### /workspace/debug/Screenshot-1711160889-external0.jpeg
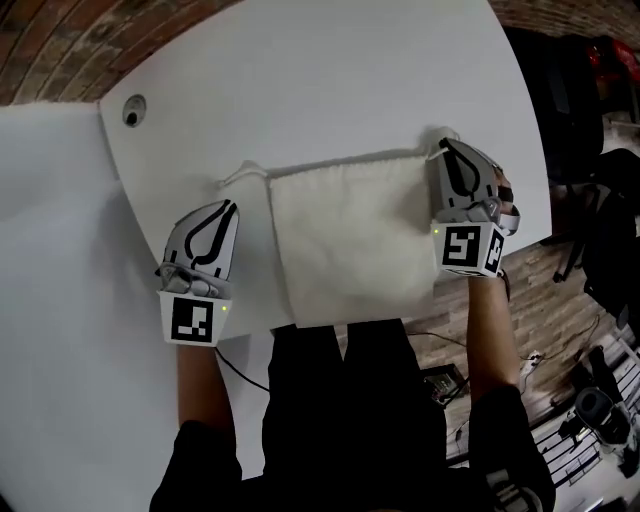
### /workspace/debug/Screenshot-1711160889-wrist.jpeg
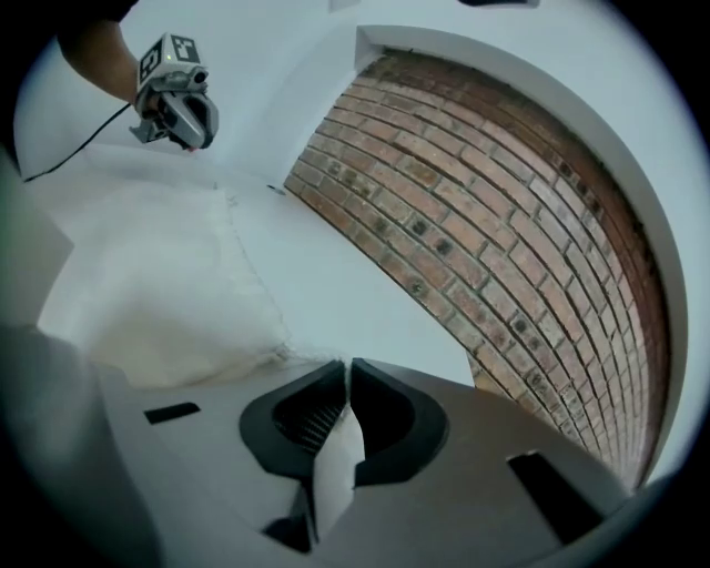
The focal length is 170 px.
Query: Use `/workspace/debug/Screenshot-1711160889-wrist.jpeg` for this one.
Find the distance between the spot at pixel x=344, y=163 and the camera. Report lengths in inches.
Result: 18.2 inches.
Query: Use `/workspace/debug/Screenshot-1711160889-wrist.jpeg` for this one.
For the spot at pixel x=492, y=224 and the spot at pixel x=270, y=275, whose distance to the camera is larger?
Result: The spot at pixel x=492, y=224.
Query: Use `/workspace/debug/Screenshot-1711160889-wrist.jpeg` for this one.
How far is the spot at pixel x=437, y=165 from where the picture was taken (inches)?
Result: 14.1 inches.
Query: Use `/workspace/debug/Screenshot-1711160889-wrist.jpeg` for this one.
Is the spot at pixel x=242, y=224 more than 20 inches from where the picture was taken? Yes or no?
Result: No.
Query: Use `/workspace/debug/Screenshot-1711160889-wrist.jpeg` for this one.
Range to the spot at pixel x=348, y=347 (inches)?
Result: 6.6 inches.
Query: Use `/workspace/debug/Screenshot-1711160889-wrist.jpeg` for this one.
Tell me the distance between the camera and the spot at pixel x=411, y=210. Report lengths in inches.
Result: 15.9 inches.
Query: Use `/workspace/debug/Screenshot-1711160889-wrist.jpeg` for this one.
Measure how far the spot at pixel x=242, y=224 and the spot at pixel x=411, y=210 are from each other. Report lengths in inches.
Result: 14.9 inches.
